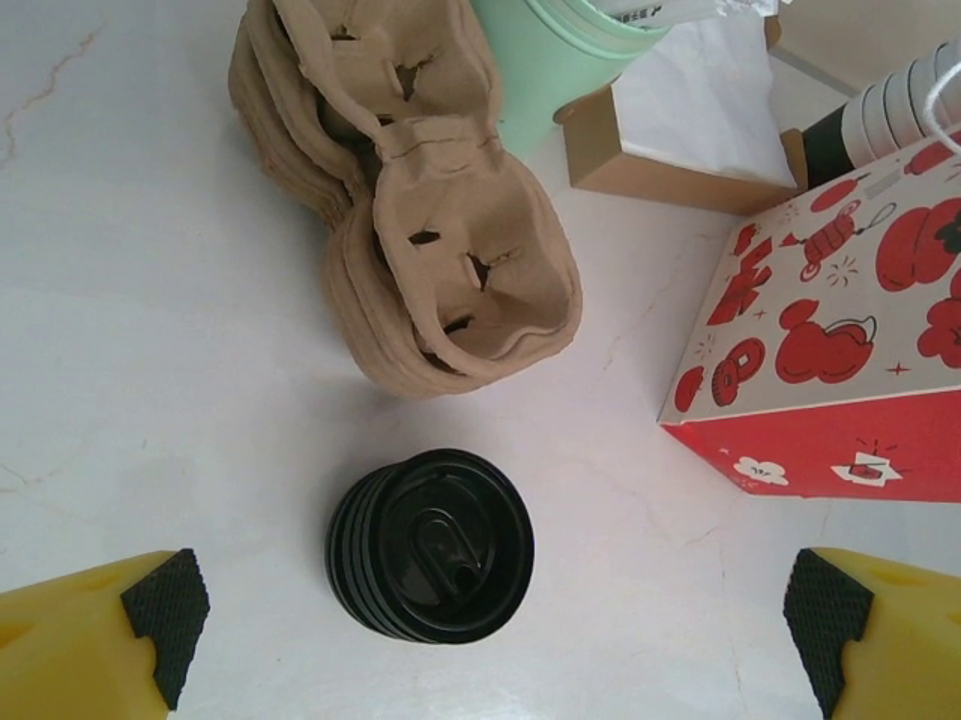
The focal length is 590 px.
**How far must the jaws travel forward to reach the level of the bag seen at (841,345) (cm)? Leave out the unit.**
24.2

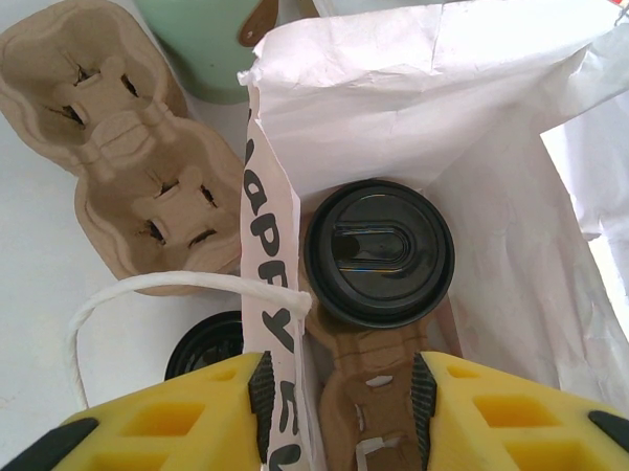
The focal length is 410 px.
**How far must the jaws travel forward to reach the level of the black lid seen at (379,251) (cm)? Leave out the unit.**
13.3

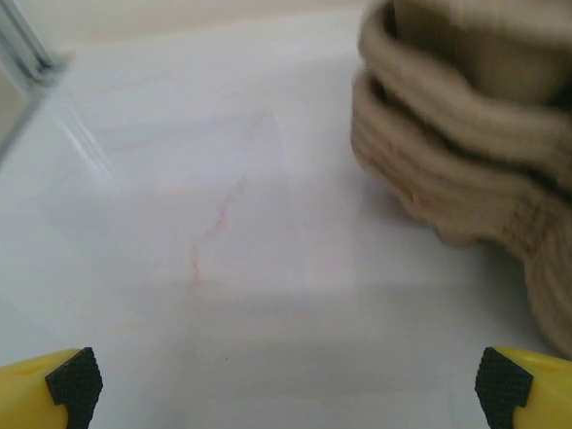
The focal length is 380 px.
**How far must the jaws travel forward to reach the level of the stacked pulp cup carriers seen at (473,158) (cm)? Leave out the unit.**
6.0

